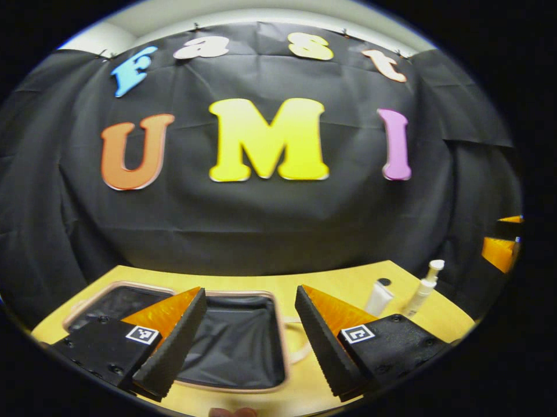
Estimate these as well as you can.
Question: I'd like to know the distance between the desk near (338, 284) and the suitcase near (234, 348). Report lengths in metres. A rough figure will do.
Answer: Approx. 0.36 metres

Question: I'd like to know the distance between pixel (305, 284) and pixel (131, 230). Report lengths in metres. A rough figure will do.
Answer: Approx. 0.60 metres

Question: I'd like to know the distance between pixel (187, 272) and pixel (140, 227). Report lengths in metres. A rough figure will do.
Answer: Approx. 0.23 metres

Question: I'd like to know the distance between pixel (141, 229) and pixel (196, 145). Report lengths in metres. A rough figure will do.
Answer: Approx. 0.35 metres

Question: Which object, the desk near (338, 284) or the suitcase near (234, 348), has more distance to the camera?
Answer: The desk

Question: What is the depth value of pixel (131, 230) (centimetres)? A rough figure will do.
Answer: Approx. 47 centimetres

